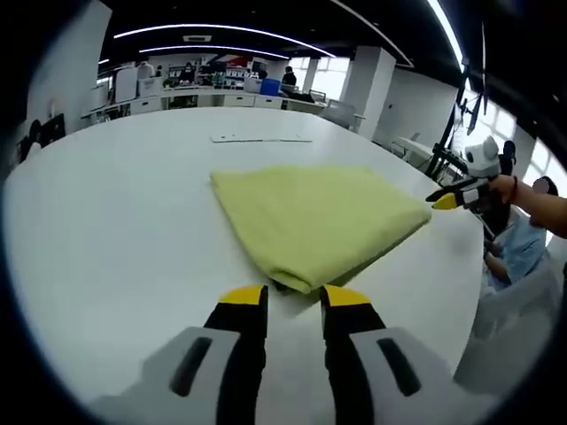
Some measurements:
Q1. I need to know: is the spot at column 271, row 208 over 42 centimetres from the camera? Write 1 for yes and 0 for no.
A1. 0

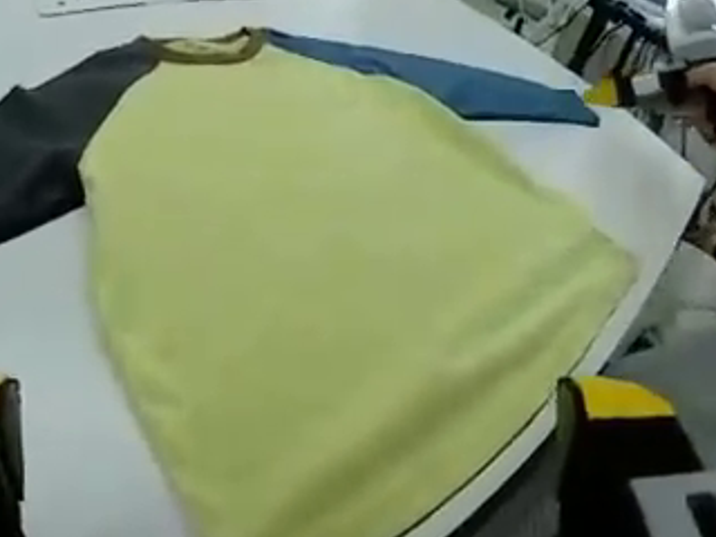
Q2. I need to know: is the spot at column 415, row 133 over 20 centimetres from the camera? Write 1 for yes and 0 for no.
A2. 1

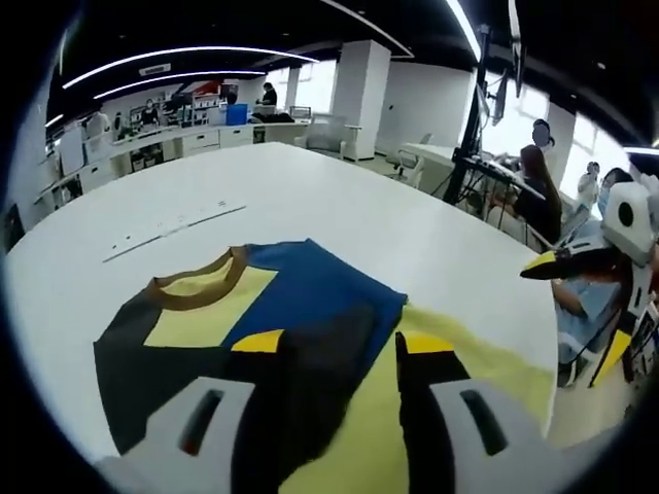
Q3. I need to know: is the spot at column 351, row 390 over 10 centimetres from the camera? Write 1 for yes and 0 for no.
A3. 1

